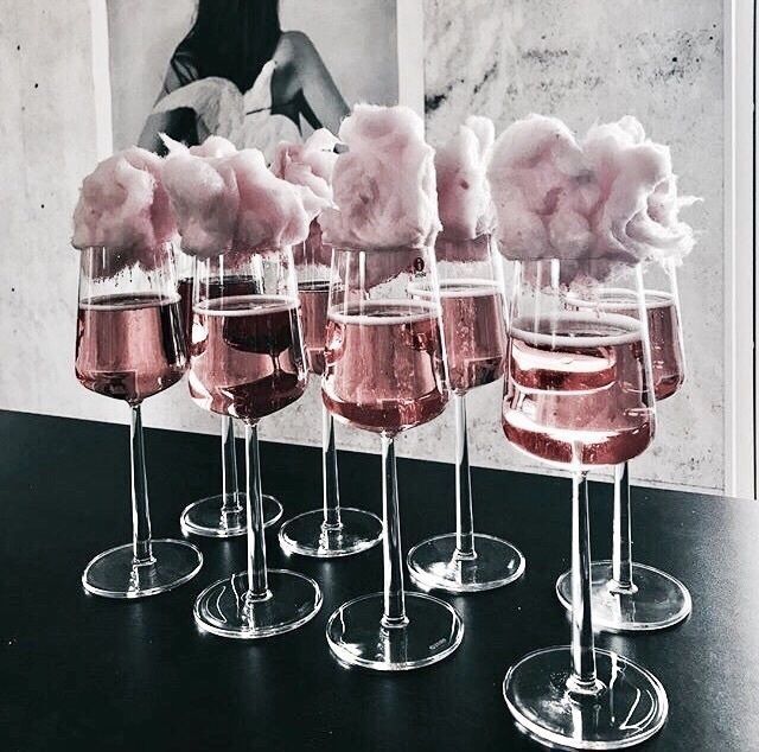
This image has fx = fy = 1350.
**Question:** How far off is the glass stem @ <581, 594> from whoever took this picture?
A) 694 mm
B) 353 mm
**Answer:** A

**Question:** Calculate the distance from the pink cotton candy @ <585, 193> to the wine glass @ <580, 434>.
A) 70 mm
B) 121 mm
**Answer:** B

**Question:** How far into the scene is the pink drink @ <578, 390>, counting from the camera?
A) 675 mm
B) 367 mm
**Answer:** A

**Question:** I want to know how far the glass stem @ <581, 594> is from the point at <635, 308>.
A) 105 mm
B) 301 mm
C) 212 mm
D) 149 mm
**Answer:** D

**Question:** How far away does the point at <635, 308> sit from the point where this was shot?
A) 2528 mm
B) 677 mm
C) 351 mm
D) 1308 mm
**Answer:** B

